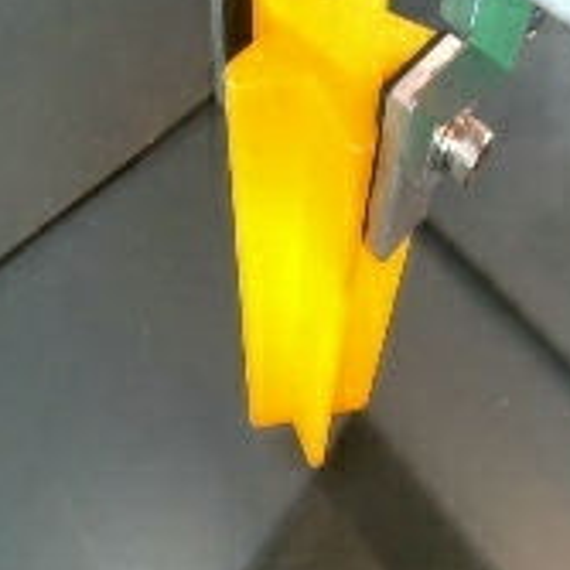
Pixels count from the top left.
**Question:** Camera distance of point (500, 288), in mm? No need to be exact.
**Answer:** Approximately 335 millimetres.

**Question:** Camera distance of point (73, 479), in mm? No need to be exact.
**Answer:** Approximately 287 millimetres.

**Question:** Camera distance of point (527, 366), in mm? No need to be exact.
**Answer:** Approximately 326 millimetres.

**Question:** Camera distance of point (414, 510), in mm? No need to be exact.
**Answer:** Approximately 272 millimetres.

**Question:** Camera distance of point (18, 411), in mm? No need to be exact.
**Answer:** Approximately 301 millimetres.

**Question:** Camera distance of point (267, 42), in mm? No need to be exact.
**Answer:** Approximately 136 millimetres.

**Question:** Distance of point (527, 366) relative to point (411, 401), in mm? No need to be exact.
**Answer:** I get 76 millimetres.

